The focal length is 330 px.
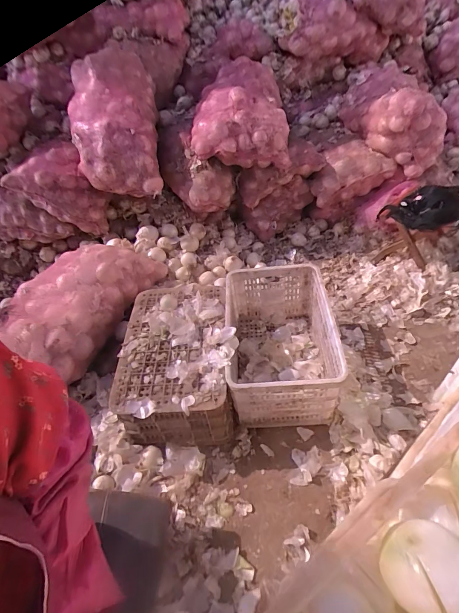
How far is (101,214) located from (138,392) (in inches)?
36.50

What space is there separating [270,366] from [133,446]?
55.1 cm

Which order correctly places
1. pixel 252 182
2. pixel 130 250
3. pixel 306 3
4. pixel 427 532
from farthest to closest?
pixel 306 3, pixel 252 182, pixel 130 250, pixel 427 532

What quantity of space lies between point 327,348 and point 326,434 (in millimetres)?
292

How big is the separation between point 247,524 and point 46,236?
1463 mm

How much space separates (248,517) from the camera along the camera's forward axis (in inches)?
39.28

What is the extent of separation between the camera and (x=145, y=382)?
1.023 meters

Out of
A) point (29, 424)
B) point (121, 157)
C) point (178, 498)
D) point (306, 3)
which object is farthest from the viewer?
point (306, 3)

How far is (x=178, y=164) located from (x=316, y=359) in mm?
1091

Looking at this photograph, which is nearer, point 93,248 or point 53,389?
point 53,389

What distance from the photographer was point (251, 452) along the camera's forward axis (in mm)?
1121

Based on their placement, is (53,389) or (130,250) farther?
(130,250)

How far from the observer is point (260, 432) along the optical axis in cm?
116.1

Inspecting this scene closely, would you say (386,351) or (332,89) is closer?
(386,351)

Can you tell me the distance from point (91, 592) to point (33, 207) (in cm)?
159.2

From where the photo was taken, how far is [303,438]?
3.744 feet

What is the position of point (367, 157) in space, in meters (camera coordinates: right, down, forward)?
(0.703, -0.761, 1.704)

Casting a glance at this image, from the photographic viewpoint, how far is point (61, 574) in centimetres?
26.5

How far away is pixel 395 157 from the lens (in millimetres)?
1667

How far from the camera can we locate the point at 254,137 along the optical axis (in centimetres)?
145.2

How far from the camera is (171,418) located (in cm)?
101.8

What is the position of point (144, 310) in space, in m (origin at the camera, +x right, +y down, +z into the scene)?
(-0.308, 0.015, 1.212)

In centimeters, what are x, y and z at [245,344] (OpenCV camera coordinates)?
(6.7, 15.7, 139.4)
